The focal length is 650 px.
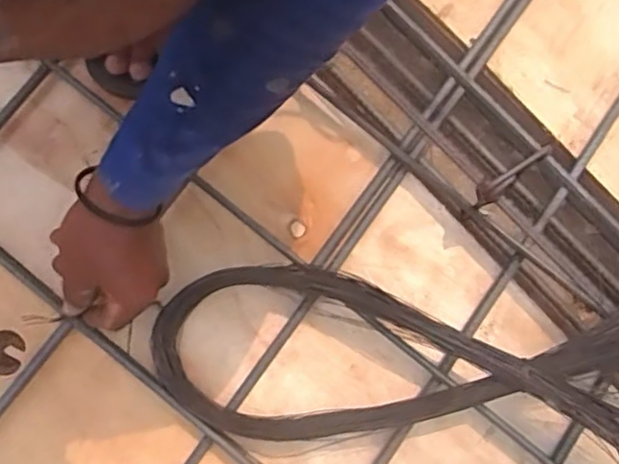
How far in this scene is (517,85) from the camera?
1.867 ft

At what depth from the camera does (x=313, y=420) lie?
20.14 inches

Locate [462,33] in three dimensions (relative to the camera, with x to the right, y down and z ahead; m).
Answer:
(0.138, -0.179, 0.580)

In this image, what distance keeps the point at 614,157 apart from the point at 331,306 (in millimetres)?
278

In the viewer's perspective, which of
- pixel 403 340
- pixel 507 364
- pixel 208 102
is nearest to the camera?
pixel 208 102

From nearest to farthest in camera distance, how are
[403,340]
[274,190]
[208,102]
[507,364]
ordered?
[208,102]
[507,364]
[403,340]
[274,190]

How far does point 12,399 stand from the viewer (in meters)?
0.540

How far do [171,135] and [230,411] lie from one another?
0.762ft

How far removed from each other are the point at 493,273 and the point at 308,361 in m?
0.173

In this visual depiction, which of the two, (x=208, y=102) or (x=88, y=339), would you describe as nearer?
(x=208, y=102)

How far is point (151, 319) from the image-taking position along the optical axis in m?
0.548

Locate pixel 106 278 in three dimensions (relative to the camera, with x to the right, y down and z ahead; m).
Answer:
(-0.149, 0.035, 0.486)

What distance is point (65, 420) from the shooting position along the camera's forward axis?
0.539 meters

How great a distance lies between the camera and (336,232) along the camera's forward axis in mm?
557

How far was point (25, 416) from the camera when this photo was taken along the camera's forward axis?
0.541m

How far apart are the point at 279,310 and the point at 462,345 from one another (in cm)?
15.7

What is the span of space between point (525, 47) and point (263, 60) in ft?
0.965

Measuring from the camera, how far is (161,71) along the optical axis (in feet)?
1.380

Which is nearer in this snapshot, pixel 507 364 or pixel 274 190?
pixel 507 364

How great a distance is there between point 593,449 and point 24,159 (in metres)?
0.542

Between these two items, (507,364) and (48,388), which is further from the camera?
(48,388)

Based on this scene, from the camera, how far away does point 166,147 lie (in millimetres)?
428

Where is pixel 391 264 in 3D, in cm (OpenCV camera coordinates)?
(7.0, 2.8, 54.8)
